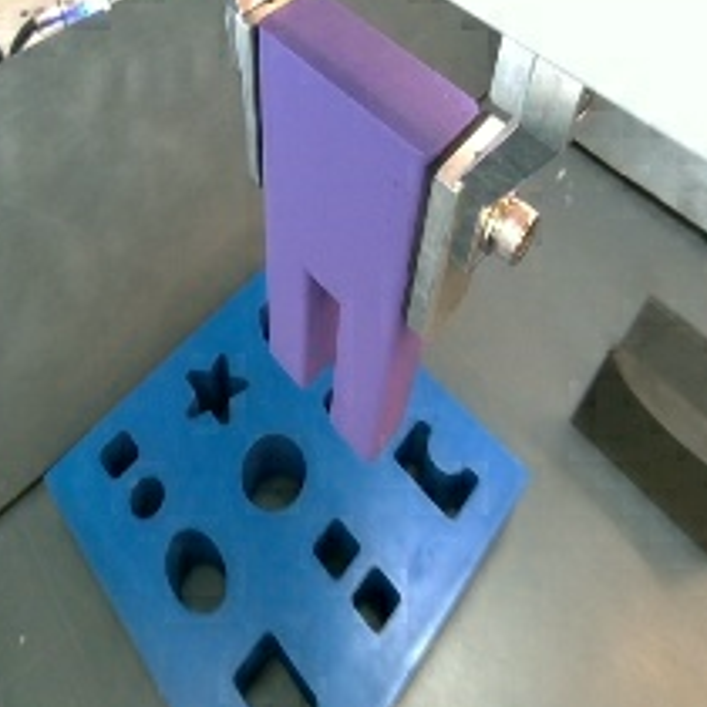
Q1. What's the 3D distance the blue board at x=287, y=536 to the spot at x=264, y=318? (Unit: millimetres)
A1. roughly 138 mm

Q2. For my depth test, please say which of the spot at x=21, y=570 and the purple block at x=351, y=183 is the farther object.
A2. the spot at x=21, y=570

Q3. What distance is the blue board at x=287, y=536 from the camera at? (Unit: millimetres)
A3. roughly 328 mm

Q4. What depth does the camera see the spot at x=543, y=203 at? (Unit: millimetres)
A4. roughly 550 mm

